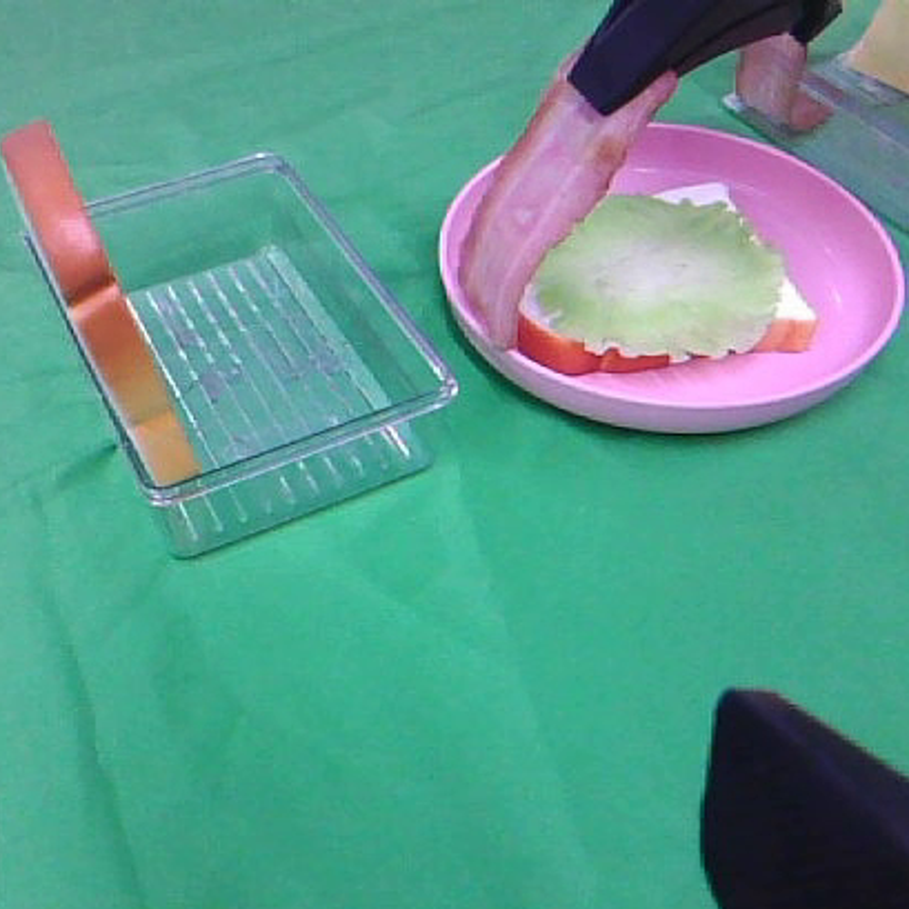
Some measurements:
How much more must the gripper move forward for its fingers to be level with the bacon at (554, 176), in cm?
35.0 cm.
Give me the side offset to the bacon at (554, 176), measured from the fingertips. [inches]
Should be 3.6 in to the right.
